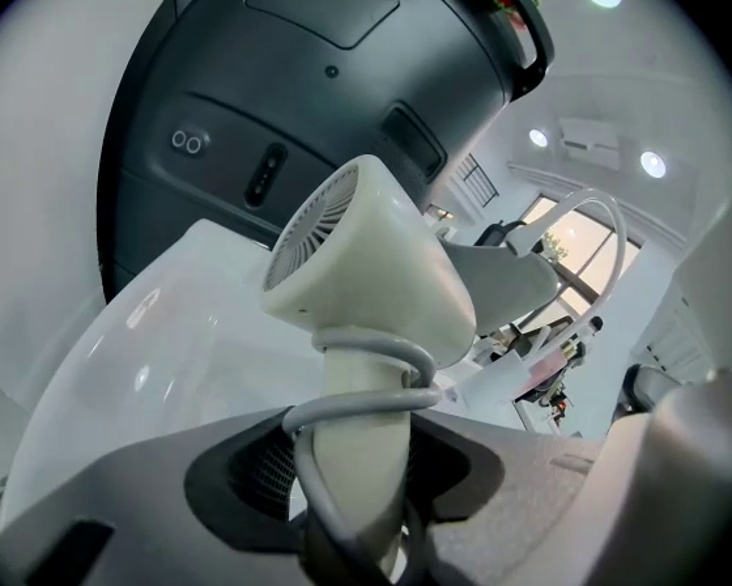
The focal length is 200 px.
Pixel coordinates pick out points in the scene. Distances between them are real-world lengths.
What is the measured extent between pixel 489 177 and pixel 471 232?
178.0 centimetres

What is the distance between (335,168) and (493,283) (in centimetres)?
44.5

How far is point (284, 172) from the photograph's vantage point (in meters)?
0.225

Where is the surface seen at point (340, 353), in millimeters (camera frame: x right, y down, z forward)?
(-10, 25, 79)

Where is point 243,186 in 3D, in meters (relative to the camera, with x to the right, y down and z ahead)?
(-0.159, -0.146, 0.218)

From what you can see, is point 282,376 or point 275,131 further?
point 275,131

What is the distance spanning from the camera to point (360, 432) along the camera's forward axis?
6.7cm

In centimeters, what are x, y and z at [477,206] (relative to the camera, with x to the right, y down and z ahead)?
(353.8, -275.4, 563.8)

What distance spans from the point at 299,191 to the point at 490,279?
464mm

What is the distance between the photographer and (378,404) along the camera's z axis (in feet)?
0.225

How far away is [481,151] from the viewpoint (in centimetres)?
459.5

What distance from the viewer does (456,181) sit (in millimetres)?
5181

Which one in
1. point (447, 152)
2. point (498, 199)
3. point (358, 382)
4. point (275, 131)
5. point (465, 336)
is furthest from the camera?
point (498, 199)

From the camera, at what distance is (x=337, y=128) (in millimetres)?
210

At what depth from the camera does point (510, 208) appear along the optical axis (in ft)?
17.153

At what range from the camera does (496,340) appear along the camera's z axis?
1.376 meters

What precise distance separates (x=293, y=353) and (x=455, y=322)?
105 mm

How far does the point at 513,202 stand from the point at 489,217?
90.5 centimetres

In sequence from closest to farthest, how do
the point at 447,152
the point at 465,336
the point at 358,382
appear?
the point at 358,382, the point at 465,336, the point at 447,152

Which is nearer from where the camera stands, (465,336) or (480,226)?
(465,336)

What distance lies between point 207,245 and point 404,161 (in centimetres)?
27.5

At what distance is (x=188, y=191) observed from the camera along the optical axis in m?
0.193

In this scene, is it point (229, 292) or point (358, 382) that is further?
point (229, 292)
